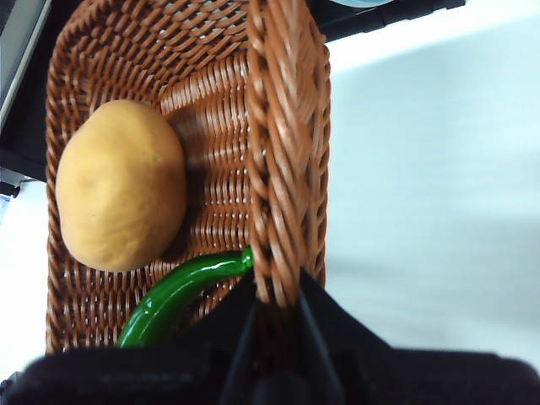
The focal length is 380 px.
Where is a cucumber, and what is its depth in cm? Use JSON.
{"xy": [173, 296], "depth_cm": 17.2}
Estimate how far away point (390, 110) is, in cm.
34.5
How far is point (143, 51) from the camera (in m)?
0.222
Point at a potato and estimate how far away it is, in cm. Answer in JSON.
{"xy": [122, 194], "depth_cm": 18.2}
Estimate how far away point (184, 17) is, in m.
0.198
